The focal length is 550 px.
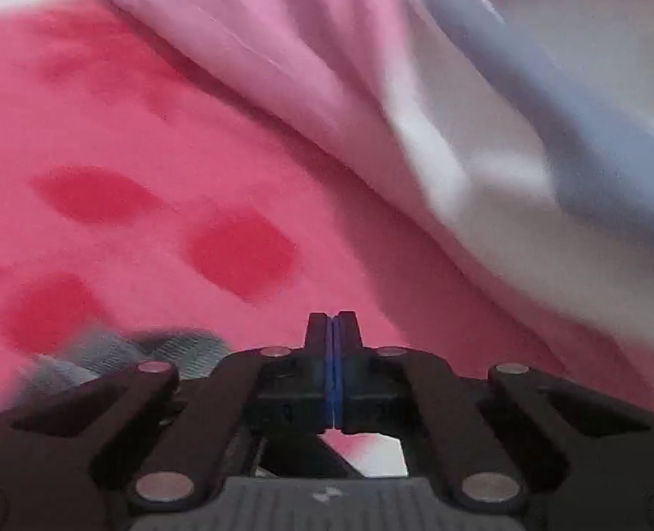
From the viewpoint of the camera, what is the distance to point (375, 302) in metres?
0.260

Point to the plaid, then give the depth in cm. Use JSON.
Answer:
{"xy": [110, 352], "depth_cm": 19.2}

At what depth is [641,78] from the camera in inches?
6.95

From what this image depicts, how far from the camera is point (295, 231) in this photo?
27.7cm

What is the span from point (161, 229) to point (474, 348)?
160mm

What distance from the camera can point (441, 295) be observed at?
0.268 metres

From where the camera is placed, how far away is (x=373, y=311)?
0.257 m

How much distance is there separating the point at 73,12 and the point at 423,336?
1.145ft

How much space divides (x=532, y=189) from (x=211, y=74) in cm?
22.8

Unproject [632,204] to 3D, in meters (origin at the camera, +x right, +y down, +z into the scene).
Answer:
(0.101, -0.018, 0.164)

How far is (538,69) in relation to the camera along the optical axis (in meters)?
0.196

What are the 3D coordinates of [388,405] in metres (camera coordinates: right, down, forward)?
(0.010, 0.024, 0.092)

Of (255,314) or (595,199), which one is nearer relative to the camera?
(595,199)

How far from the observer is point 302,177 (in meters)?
0.299

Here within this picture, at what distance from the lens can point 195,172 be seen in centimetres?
29.0

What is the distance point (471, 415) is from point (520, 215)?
0.487ft

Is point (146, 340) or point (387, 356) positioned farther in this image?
point (146, 340)
